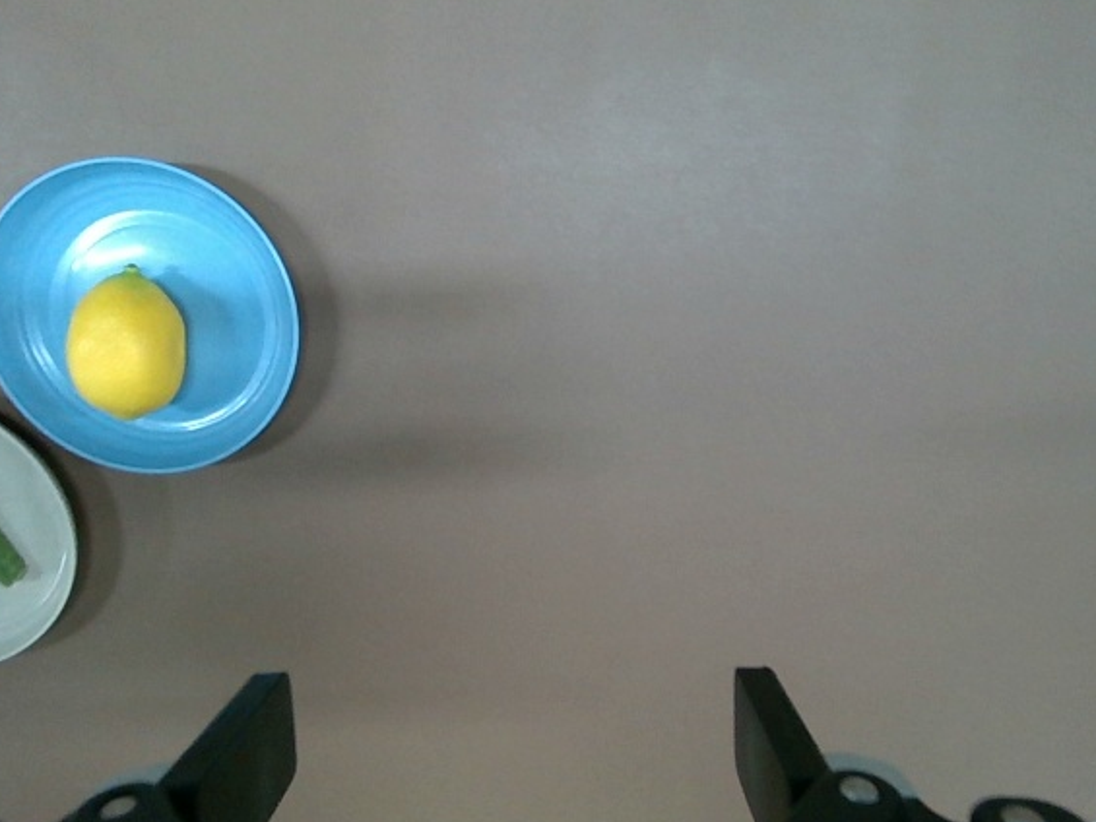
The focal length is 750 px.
Is it a mistake to think the blue plate at column 97, row 218 is smaller in real life than the lemon?
Answer: yes
If held right in front of the wrist camera, which would block less of the view, the lemon or the blue plate at column 97, row 218?
Answer: the lemon
The lemon never gets reached by a sideways scan starting at the image centre if the scan goes which way, left or right?
Answer: right
